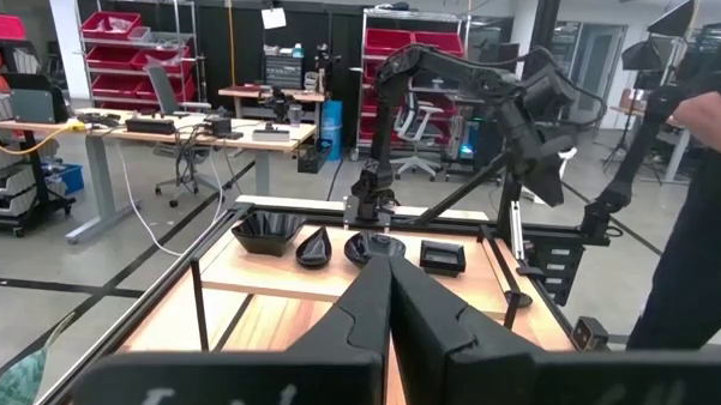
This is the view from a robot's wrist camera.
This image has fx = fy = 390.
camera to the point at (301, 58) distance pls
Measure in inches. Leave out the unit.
149.7
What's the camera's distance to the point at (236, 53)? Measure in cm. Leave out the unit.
391.7
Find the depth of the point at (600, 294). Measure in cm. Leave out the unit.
228.9
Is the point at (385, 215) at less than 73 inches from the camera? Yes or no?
yes
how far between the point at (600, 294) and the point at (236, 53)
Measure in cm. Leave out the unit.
373.9
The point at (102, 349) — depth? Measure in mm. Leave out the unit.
544
